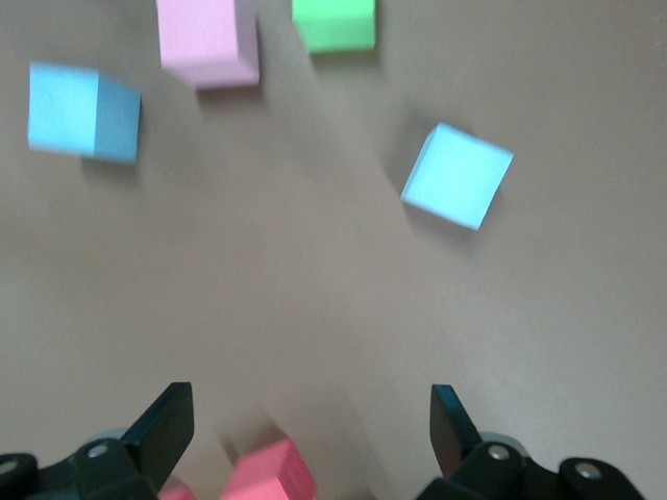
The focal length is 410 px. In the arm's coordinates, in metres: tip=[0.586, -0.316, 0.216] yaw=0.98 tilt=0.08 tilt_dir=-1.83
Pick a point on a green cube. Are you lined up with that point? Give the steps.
Green cube: at (334, 23)
Going straight down, the gripper lands at: (344, 293)
Gap right in the picture: about 0.000 m
Gap up in the picture: about 0.221 m
Picture right, in the arm's axes = (cos(yaw), sin(yaw)) = (cos(0.98), sin(0.98)) = (0.557, 0.830)
Picture up, in the arm's axes = (-sin(yaw), cos(yaw)) = (-0.830, 0.557)
Move = gap right * picture right + gap up * picture up = 0.000 * (0.557, 0.830) + 0.221 * (-0.830, 0.557) = (-0.183, 0.123) m
Target = tip + move = (0.586, -0.316) + (-0.183, 0.123) = (0.403, -0.193) m
Distance to move = sqrt((-0.183)^2 + 0.123^2) = 0.220 m
Lined up (within 0.02 m)? 0.220 >= 0.02, so no
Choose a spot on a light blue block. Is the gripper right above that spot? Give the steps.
Light blue block: at (84, 110)
Going straight down, the gripper lands at: (344, 293)
Gap right in the picture: about -0.204 m
Gap up in the picture: about 0.163 m
Picture right, in the arm's axes = (cos(yaw), sin(yaw)) = (cos(0.98), sin(0.98)) = (0.557, 0.830)
Picture up, in the arm's axes = (-sin(yaw), cos(yaw)) = (-0.830, 0.557)
Move = gap right * picture right + gap up * picture up = -0.204 * (0.557, 0.830) + 0.163 * (-0.830, 0.557) = (-0.249, -0.079) m
Target = tip + move = (0.586, -0.316) + (-0.249, -0.079) = (0.337, -0.395) m
Distance to move = sqrt((-0.249)^2 + (-0.079)^2) = 0.261 m
Lined up (within 0.02 m)? 0.261 >= 0.02, so no
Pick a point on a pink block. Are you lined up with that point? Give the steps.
Pink block: at (210, 40)
Going straight down, the gripper lands at: (344, 293)
Gap right in the picture: about -0.095 m
Gap up in the picture: about 0.211 m
Picture right, in the arm's axes = (cos(yaw), sin(yaw)) = (cos(0.98), sin(0.98)) = (0.557, 0.830)
Picture up, in the arm's axes = (-sin(yaw), cos(yaw)) = (-0.830, 0.557)
Move = gap right * picture right + gap up * picture up = -0.095 * (0.557, 0.830) + 0.211 * (-0.830, 0.557) = (-0.228, 0.039) m
Target = tip + move = (0.586, -0.316) + (-0.228, 0.039) = (0.358, -0.277) m
Distance to move = sqrt((-0.228)^2 + 0.039^2) = 0.231 m
Lined up (within 0.02 m)? 0.231 >= 0.02, so no
